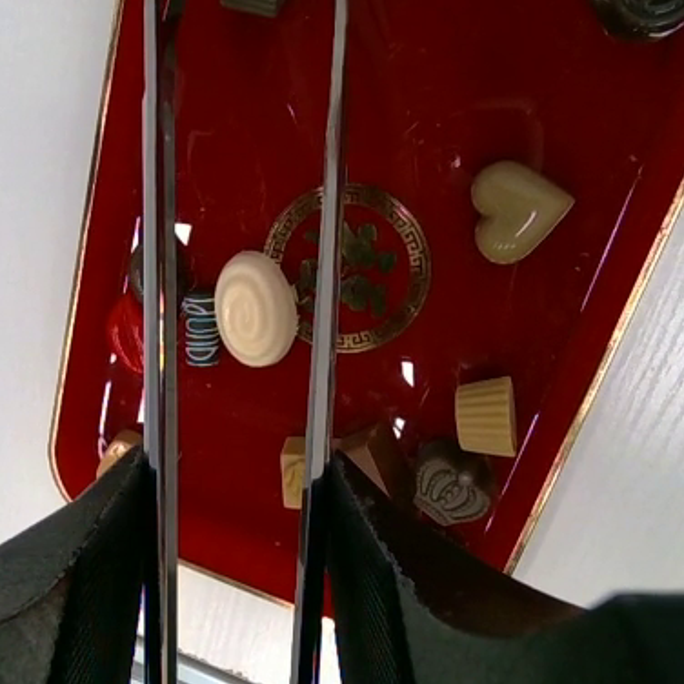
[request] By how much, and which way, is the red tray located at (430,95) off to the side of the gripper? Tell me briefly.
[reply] Something like 2.2 in right.
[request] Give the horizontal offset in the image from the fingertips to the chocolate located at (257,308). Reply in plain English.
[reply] 0.2 in right to line up with the chocolate located at (257,308).
